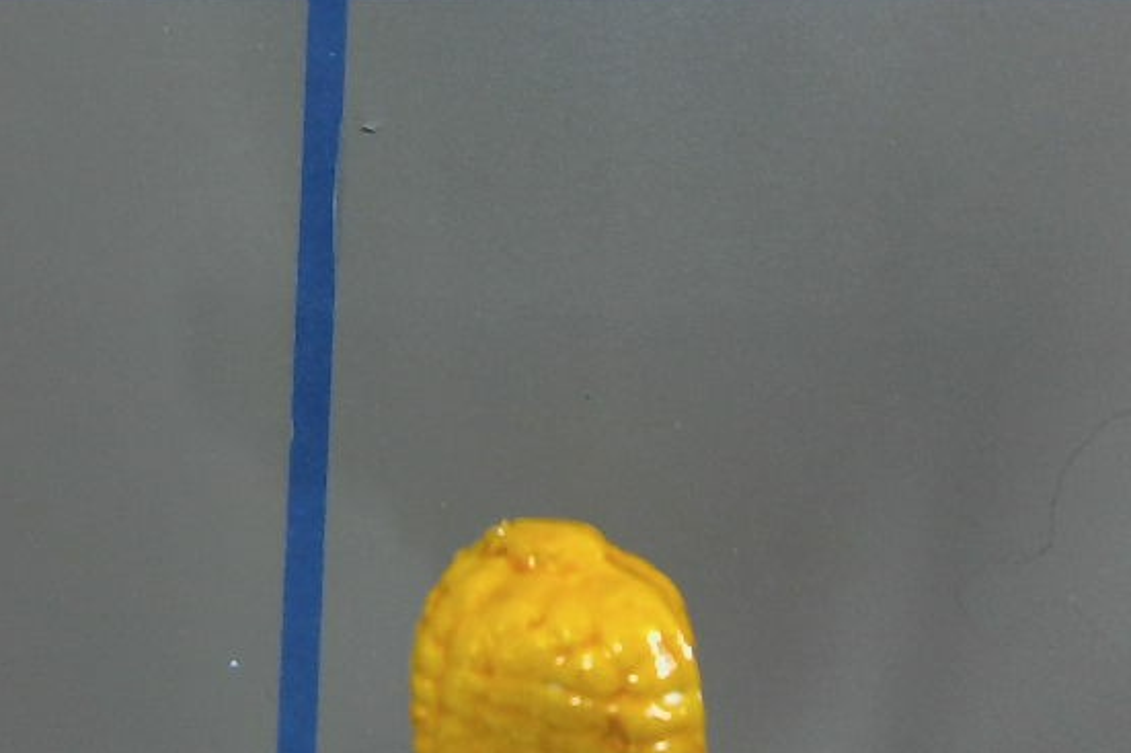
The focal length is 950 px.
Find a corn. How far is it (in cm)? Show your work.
Position in the image: (553, 669)
Opposite edges: (413, 656), (692, 656)
Apparent span = 692 − 413 = 279 px
Physical span ≈ 4.3 cm
Distance = focal length × physical span / apparent span = 950 × 4.3 / 279 = 14.6 cm
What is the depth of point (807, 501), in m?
0.226
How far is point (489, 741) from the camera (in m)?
0.137
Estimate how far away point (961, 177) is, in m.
0.221
